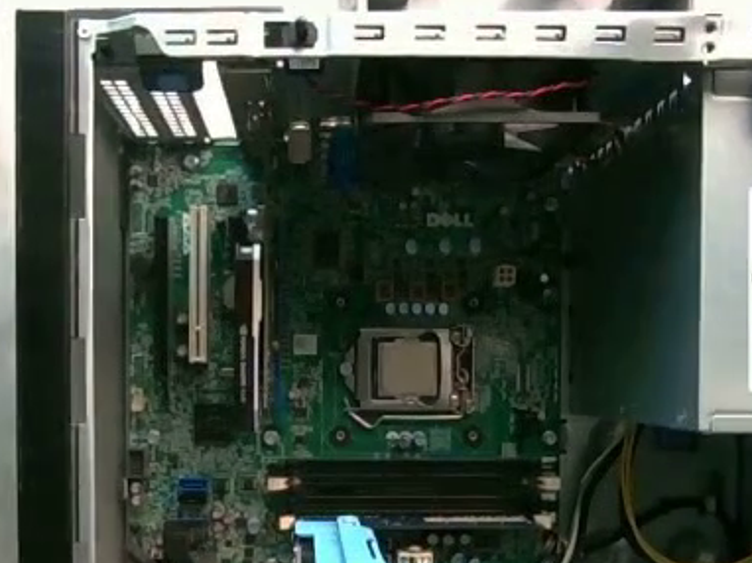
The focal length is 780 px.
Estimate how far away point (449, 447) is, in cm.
44.1
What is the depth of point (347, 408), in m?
0.437
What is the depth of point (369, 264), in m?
0.438
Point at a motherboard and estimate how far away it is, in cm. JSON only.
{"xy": [341, 335], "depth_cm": 43.9}
